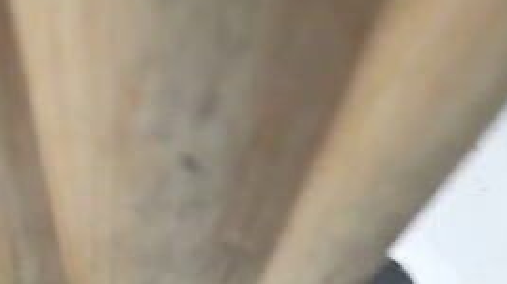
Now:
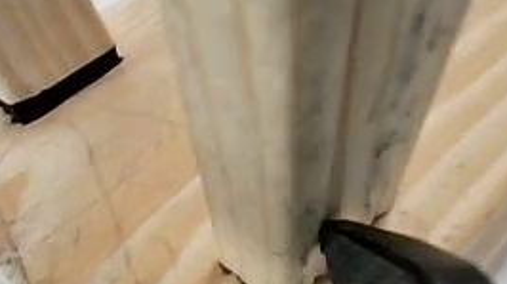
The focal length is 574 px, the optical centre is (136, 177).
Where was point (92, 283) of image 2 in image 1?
out of view
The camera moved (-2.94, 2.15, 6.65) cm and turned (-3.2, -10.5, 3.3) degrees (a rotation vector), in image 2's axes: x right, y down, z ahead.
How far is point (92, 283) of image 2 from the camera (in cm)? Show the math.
Same point in image 1: out of view, so can't triangulate
Depth by eye ≈ 12.2 cm
